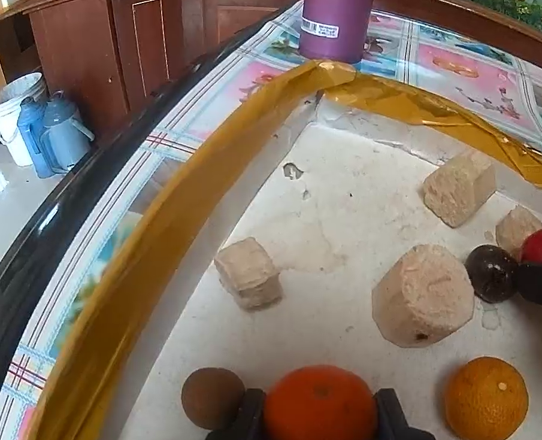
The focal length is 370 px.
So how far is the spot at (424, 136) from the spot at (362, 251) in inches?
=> about 3.5 in
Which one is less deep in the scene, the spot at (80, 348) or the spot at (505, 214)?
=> the spot at (80, 348)
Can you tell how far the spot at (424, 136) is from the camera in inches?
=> about 7.8 in
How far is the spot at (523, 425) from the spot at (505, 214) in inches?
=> about 4.9 in
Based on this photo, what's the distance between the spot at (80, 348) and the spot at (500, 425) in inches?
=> about 5.3 in
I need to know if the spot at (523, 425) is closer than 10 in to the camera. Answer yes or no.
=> yes
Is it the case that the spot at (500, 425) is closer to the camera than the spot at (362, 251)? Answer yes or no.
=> yes
